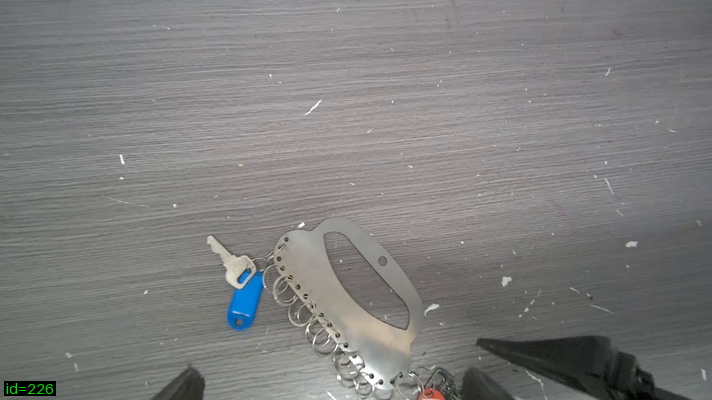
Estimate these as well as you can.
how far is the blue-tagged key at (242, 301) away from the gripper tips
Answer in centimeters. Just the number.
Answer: 15.5
